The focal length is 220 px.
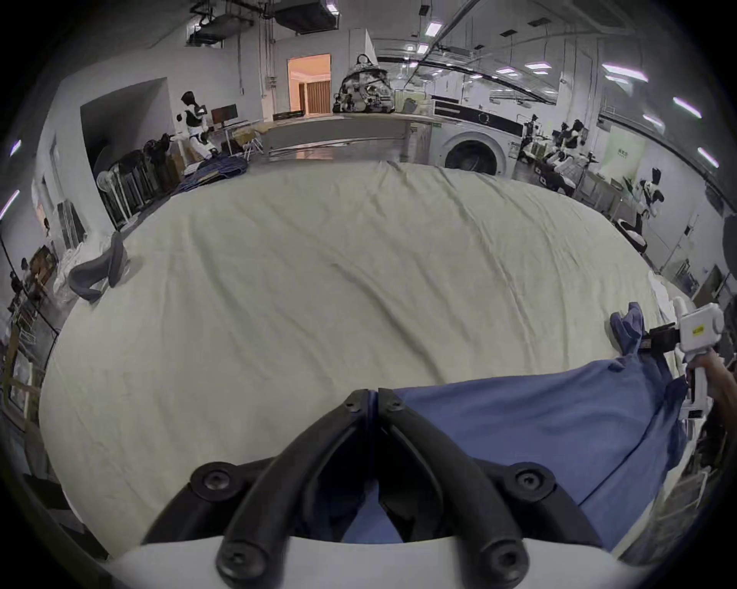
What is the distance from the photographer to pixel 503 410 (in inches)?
5.77

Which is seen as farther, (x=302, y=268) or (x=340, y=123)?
(x=340, y=123)

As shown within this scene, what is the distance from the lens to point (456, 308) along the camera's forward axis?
0.821 feet

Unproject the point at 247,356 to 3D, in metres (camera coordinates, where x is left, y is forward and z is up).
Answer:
(0.124, 0.197, -0.063)

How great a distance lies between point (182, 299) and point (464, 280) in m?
0.398

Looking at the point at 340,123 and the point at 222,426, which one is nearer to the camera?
the point at 222,426

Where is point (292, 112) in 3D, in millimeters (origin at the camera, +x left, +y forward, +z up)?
(377, 793, 904)

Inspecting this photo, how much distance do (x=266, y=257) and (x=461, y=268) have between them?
28.6cm

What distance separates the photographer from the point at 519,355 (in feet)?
0.685

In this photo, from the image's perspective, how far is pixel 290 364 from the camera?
0.645ft

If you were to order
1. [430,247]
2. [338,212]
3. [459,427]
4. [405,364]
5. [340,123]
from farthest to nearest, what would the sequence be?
1. [340,123]
2. [338,212]
3. [430,247]
4. [405,364]
5. [459,427]

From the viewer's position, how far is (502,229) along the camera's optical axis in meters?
0.387

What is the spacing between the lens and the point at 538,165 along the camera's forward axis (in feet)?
11.469

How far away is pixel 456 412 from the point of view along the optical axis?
0.474ft

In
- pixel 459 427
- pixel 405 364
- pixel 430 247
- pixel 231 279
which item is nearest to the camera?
pixel 459 427

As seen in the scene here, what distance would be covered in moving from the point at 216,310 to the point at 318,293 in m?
0.133

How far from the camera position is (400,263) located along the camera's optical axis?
298mm

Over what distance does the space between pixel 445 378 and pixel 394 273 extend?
0.147 m

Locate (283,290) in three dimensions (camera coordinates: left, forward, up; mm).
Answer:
(105, 256, 5)

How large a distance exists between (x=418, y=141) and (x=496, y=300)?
1.199 metres

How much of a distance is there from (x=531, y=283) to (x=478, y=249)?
106mm

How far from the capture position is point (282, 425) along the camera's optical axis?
0.158 metres

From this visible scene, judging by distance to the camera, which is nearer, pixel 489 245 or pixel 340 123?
pixel 489 245
